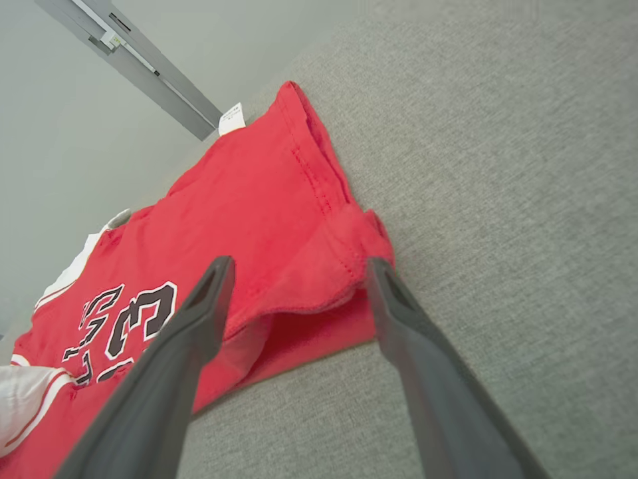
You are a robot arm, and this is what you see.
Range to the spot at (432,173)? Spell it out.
seventeen centimetres

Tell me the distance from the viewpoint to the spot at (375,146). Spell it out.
twenty centimetres

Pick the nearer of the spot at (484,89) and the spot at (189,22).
the spot at (484,89)

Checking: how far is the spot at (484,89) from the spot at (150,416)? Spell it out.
twenty centimetres

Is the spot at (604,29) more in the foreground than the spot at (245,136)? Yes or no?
yes

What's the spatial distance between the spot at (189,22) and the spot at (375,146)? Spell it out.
fifty-one centimetres

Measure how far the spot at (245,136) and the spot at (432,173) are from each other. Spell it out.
seventeen centimetres

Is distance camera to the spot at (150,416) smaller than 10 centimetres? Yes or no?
yes

